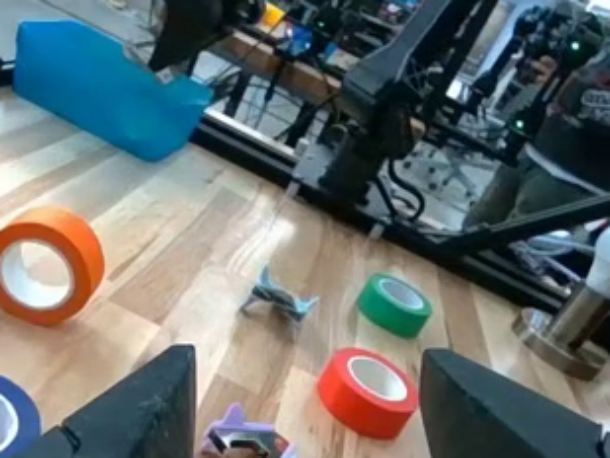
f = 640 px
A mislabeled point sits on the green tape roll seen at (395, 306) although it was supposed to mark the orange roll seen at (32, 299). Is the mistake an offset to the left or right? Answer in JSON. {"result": "right"}
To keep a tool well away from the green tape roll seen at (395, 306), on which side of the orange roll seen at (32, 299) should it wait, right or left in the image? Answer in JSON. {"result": "left"}
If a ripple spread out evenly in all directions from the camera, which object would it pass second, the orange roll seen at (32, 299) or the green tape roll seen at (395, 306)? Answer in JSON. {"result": "the green tape roll"}
